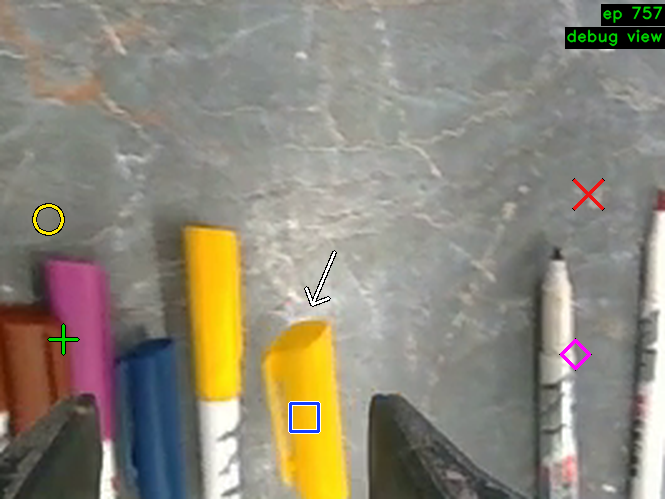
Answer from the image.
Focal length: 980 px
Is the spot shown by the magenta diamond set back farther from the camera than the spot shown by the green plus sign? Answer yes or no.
Yes.
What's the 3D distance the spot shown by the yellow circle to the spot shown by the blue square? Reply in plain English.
Looks like 7.0 cm.
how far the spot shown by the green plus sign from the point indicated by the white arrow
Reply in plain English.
Roughly 7.2 cm in a straight line.
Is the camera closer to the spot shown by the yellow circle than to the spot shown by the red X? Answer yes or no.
Yes.
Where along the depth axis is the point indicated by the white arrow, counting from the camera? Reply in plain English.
It's roughly 25.3 cm from the lens.
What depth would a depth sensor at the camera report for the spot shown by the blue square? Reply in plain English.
19.8 cm or so.
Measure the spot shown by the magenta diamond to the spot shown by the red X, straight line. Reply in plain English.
Looks like 5.1 cm.
